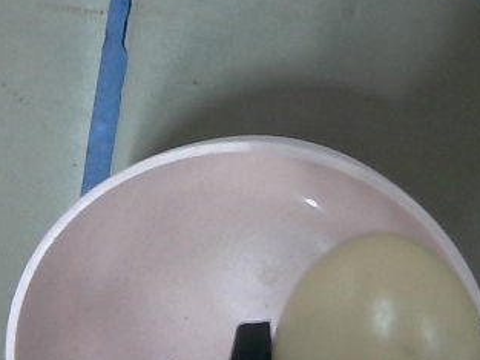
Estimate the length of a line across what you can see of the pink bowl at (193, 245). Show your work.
True size ≈ 13.2 cm
Edges: (6, 359), (411, 199)
Apparent size = √((411 - 6)² + (359 - 199)²) = 435 px
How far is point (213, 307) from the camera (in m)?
0.280
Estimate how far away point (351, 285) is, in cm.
13.3
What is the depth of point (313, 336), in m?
0.132
